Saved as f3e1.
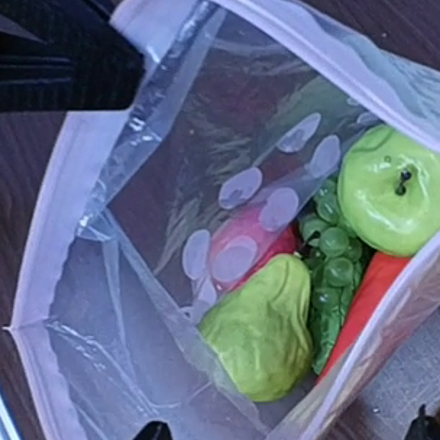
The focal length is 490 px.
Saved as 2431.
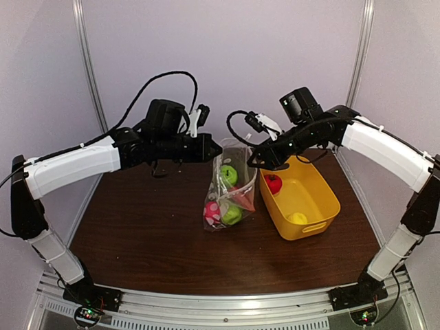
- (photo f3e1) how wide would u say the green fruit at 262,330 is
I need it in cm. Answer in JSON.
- {"estimate_cm": 6.2}
